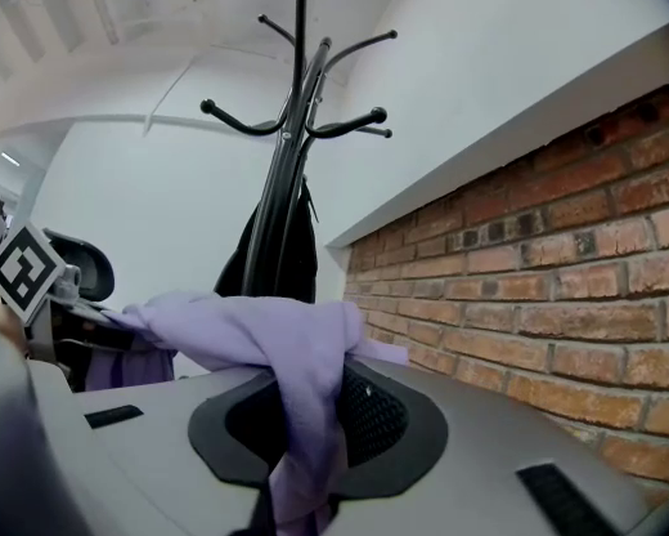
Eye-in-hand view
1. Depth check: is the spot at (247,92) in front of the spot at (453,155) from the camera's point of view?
nope
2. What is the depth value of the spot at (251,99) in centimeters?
108.1 cm
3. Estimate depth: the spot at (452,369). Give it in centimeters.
37.3 cm
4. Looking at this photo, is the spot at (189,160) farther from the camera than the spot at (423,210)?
yep
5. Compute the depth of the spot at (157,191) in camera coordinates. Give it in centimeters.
87.8 cm
